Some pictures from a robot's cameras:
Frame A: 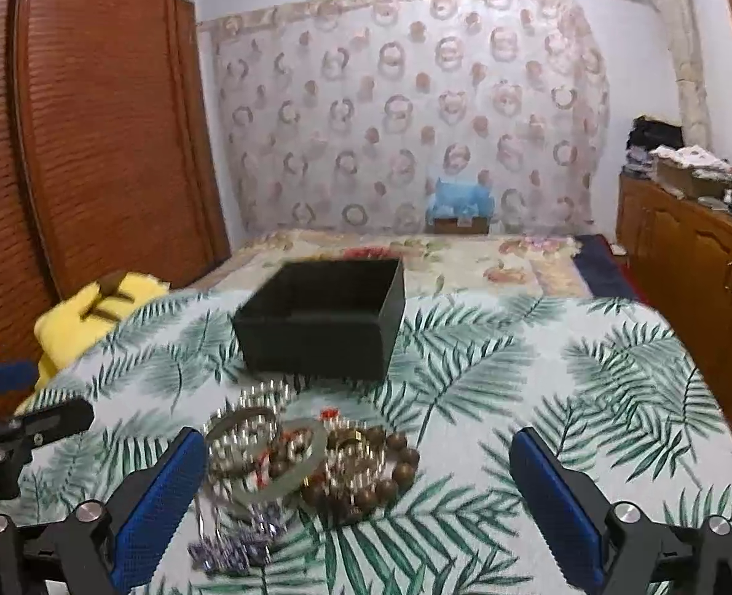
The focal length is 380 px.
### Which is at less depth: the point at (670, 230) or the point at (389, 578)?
the point at (389, 578)

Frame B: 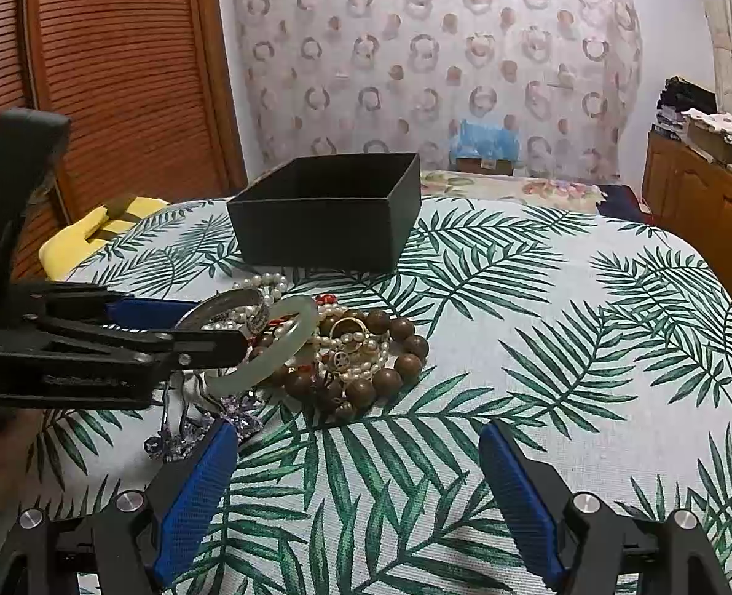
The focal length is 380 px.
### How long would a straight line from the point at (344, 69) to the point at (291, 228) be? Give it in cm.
206 cm

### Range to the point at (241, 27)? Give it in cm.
183 cm

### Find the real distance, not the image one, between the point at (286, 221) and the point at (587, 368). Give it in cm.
22 cm

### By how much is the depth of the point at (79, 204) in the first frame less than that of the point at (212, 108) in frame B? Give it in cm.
44 cm

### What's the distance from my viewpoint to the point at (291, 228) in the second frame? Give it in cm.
27 cm

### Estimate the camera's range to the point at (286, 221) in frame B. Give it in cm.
27 cm

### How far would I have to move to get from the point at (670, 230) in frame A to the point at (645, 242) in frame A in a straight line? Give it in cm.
26 cm

